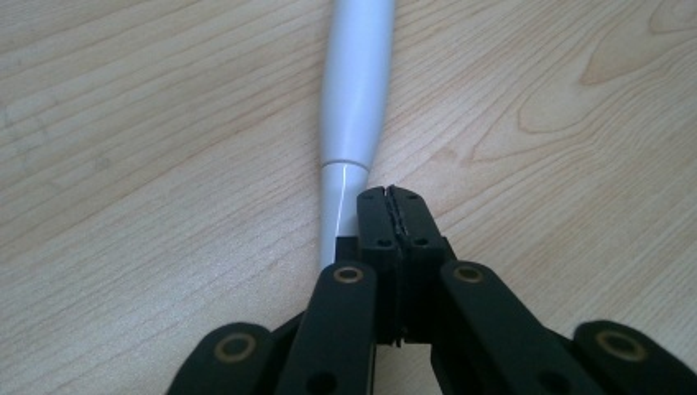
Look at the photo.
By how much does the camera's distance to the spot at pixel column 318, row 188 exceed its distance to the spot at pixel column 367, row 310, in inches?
3 inches

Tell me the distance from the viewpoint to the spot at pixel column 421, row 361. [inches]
4 inches

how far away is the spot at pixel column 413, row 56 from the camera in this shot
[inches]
6 inches

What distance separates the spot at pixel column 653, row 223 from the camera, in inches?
6 inches

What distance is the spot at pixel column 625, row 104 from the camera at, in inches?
6 inches

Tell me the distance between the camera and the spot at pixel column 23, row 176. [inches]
5 inches

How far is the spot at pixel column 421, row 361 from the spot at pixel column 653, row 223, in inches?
4 inches

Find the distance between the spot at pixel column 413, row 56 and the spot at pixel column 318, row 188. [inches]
3 inches

